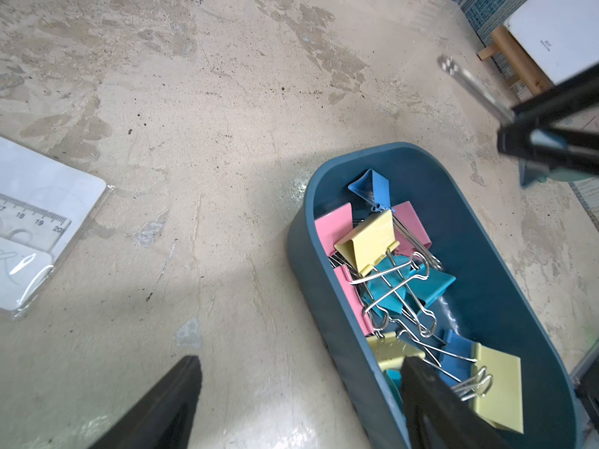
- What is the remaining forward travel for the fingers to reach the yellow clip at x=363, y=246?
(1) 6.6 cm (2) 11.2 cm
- (2)
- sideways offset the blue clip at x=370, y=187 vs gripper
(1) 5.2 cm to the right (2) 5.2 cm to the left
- (1)
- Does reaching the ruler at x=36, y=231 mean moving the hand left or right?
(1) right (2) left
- (2)
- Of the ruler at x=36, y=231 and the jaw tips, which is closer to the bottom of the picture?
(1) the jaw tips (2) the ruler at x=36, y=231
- (1)
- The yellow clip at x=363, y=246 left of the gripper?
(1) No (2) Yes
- (1)
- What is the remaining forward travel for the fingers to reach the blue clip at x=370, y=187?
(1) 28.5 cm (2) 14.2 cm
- (2)
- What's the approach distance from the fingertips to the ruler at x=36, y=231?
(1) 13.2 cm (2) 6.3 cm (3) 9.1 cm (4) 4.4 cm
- (2)
